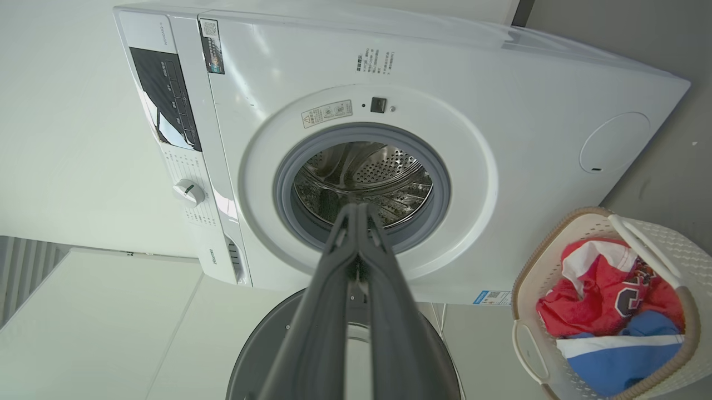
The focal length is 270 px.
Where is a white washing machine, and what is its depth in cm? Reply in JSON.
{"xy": [470, 124], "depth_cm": 41.4}
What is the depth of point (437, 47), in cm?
35.0
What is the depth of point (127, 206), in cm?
127.2
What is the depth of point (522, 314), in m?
0.545
